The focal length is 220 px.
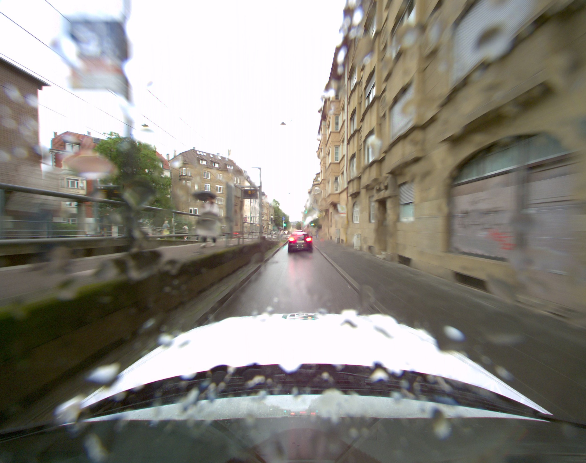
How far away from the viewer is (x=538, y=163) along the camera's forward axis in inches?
159

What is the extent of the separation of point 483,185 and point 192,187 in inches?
2426

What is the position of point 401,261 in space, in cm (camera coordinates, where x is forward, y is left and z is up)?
(930, -442, -129)

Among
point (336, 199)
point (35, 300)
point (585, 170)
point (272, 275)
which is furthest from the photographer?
point (336, 199)

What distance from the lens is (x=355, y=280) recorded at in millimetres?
6209

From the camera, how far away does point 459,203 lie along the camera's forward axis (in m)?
6.06

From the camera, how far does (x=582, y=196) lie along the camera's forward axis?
3.25 metres

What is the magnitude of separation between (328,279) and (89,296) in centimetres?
576

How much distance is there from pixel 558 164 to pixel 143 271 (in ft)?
22.4

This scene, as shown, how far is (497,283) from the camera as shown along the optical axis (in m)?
4.64

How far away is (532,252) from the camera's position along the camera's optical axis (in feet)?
13.9

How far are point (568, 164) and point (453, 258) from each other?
120 inches

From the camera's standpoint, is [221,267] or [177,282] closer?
[177,282]

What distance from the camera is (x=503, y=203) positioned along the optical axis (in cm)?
475

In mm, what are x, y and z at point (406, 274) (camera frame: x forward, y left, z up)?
(6957, -3478, -1384)

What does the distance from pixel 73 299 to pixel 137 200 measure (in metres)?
1.42

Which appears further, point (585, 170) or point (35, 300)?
point (585, 170)

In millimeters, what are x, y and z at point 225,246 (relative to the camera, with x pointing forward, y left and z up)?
(7801, 2567, -567)

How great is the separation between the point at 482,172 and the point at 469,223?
4.17 feet

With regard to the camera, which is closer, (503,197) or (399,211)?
(503,197)

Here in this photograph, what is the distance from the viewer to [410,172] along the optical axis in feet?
27.2

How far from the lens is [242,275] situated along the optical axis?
22.6ft

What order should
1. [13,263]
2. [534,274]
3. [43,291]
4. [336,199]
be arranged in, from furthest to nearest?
[336,199] > [13,263] > [534,274] > [43,291]
